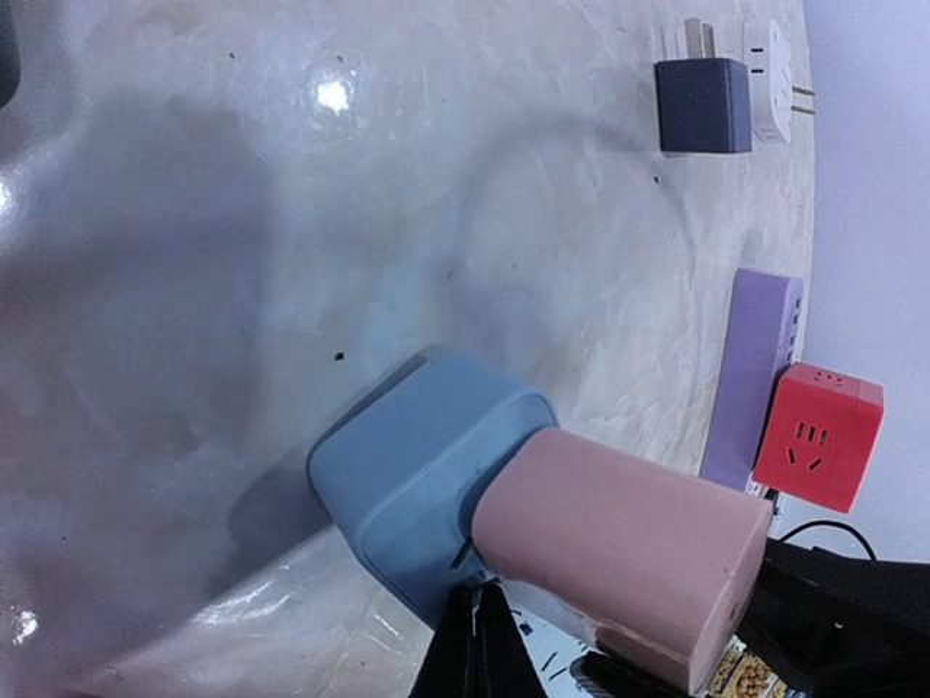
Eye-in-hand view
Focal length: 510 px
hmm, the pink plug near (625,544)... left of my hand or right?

right

